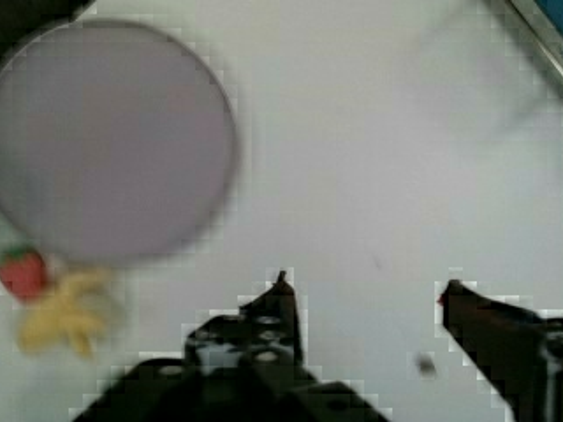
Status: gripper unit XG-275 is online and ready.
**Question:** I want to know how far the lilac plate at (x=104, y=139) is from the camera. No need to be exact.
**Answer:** The camera is 0.51m from the lilac plate at (x=104, y=139).

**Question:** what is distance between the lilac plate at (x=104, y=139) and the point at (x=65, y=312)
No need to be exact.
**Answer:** My estimate is 0.17m.

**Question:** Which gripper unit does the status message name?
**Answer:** XG-275

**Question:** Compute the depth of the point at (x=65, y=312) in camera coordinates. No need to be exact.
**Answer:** 0.52m.

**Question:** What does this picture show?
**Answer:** A blurry view past black gripper fingers shows a round, flat plate-like object, a small red item and a yellow item on a pale surface.

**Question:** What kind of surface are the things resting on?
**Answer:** A plain, whitish surface

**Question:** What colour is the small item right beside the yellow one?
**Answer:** Red, with a bit of green

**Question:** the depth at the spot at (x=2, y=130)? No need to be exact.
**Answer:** About 0.50m.

